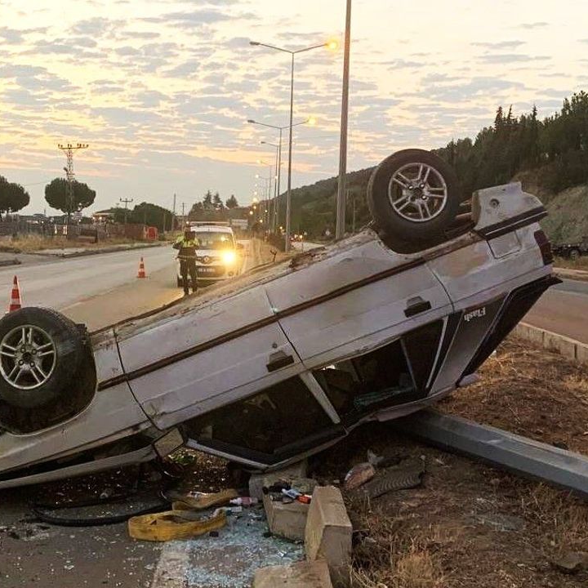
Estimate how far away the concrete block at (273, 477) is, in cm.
496.9
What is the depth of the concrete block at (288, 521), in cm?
439.1
